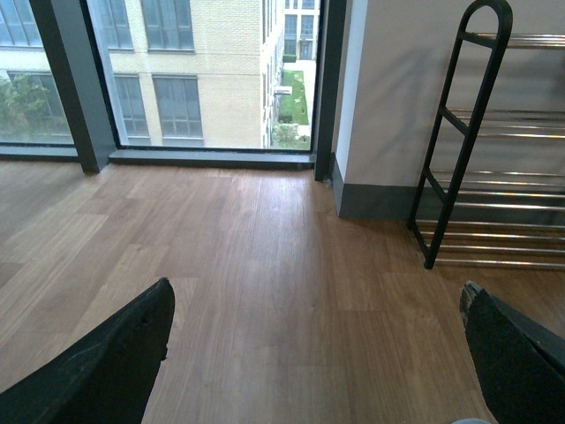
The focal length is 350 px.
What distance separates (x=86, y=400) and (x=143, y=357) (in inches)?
0.78

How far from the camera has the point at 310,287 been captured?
79.3cm

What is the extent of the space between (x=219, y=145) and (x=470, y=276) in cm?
100.9

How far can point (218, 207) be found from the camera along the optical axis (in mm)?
1071

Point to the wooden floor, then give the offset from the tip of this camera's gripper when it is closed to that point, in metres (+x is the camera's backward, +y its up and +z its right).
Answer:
[266, 266], offset (-0.746, -0.096, -0.047)

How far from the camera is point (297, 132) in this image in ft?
4.63

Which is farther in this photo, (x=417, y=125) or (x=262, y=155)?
(x=262, y=155)

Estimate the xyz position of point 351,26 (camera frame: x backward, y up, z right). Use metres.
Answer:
(-0.948, 0.517, 0.188)

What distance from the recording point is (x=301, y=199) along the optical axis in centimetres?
111.8

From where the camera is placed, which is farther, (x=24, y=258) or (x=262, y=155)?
(x=262, y=155)

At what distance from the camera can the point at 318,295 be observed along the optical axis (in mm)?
773

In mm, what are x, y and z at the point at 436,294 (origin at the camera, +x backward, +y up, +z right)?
(-778, -171, 342)

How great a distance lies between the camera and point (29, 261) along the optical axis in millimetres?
850

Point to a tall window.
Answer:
[204, 71]

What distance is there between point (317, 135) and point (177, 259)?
0.63 m

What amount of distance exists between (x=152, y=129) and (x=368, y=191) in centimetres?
90.7

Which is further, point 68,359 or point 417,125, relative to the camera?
point 417,125

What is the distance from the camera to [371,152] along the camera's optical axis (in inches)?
36.93

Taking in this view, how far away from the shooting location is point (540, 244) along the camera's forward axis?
0.94 metres
